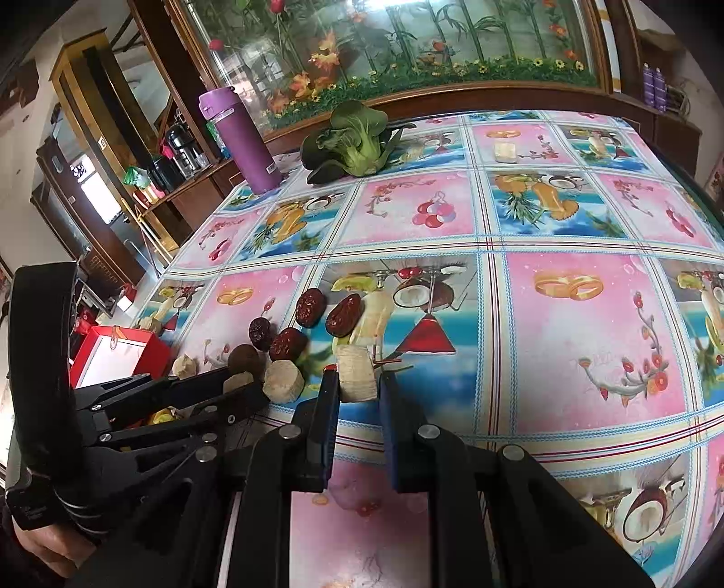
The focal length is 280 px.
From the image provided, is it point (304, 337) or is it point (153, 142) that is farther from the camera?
point (153, 142)

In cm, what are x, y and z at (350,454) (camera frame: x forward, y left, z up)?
(13.1, 0.4, -7.8)

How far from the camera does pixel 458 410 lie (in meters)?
0.129

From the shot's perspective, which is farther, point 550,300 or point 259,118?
point 259,118

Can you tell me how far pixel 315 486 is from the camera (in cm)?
6.4

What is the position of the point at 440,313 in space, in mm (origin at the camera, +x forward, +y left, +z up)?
(170, -52, -5)

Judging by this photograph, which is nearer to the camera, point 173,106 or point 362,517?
point 362,517

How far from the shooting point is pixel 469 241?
201 millimetres

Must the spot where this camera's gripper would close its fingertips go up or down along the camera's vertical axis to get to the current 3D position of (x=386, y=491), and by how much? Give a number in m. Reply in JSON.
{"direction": "down", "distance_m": 0.053}

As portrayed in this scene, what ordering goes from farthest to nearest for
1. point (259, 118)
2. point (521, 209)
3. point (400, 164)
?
1. point (259, 118)
2. point (400, 164)
3. point (521, 209)

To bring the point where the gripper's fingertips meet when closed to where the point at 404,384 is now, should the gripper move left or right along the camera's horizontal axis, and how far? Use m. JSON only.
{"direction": "right", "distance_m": 0.024}

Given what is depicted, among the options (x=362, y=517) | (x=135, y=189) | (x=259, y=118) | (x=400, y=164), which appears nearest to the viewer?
(x=362, y=517)

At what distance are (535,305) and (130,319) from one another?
10.559 feet

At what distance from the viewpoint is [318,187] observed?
14.65 inches

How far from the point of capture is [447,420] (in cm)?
12.7

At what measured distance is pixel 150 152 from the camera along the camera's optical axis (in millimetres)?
1413

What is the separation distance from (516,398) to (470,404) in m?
0.025

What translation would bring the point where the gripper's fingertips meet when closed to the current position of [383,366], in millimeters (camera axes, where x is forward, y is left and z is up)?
(31, -13, 1)

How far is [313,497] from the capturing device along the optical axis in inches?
4.73

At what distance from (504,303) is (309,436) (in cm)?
13.9

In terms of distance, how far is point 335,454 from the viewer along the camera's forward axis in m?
0.134

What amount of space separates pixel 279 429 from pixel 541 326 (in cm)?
14.8

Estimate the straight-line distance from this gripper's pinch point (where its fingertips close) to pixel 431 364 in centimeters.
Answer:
4.5

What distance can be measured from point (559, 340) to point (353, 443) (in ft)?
0.423

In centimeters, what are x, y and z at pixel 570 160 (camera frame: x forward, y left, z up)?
(23.6, -26.4, 18.1)

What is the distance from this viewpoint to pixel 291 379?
0.162 metres

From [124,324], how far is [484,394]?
3.255 meters
